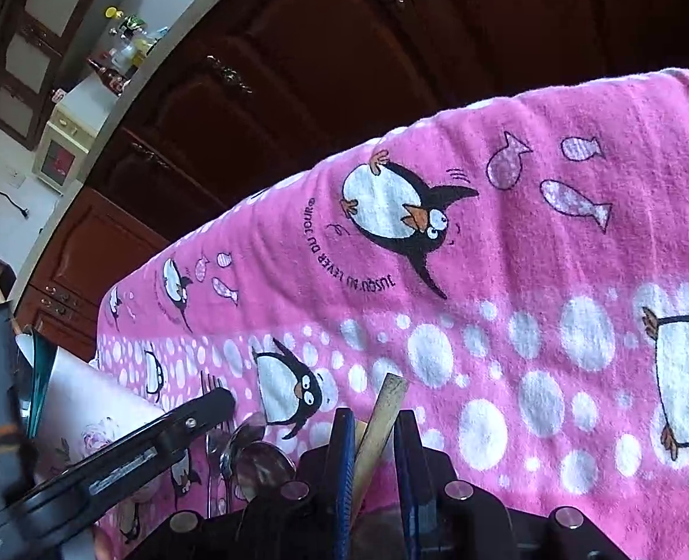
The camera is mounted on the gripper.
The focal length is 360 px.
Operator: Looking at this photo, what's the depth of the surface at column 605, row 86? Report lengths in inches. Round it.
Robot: 3
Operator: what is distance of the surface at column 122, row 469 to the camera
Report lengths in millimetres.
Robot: 99
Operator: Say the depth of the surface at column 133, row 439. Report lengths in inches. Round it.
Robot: 4
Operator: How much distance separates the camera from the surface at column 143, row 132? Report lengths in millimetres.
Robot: 859
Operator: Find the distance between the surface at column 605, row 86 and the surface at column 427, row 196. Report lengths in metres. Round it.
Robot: 0.08
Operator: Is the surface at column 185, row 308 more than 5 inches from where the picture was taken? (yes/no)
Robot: yes
